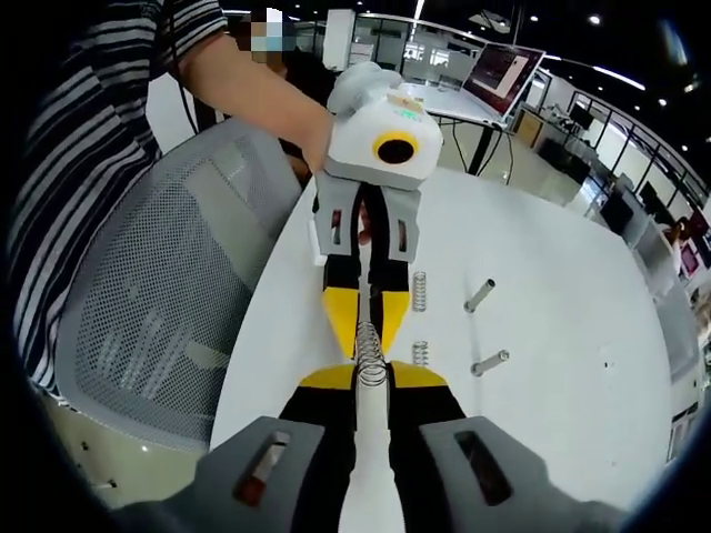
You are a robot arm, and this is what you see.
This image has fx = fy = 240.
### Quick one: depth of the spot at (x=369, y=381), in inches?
4.6 inches

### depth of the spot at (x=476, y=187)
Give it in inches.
19.2 inches

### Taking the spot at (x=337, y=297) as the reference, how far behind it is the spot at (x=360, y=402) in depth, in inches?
1.8 inches

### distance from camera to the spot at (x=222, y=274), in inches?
9.7 inches

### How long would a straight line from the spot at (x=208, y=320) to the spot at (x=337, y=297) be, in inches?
7.0 inches

